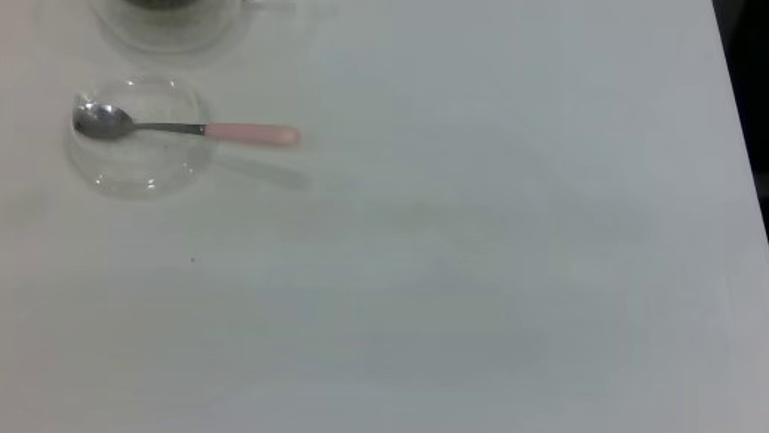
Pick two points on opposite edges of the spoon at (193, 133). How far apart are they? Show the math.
Physical span ≈ 13.0 cm
Edges: (73, 118), (288, 145)
Apparent span = √((288 - 73)² + (145 - 118)²) = 217 px
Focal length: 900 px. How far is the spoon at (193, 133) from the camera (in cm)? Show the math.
Distance from the camera = focal length · physical span / apparent span = 900 · 13.0 / 217 = 53.9 cm
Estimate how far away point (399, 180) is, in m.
0.544
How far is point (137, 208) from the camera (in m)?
0.524
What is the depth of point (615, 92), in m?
0.586
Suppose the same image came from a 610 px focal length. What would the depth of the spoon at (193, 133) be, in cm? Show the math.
Distance from the camera = focal length · physical span / apparent span = 610 · 13.0 / 217 = 36.5 cm
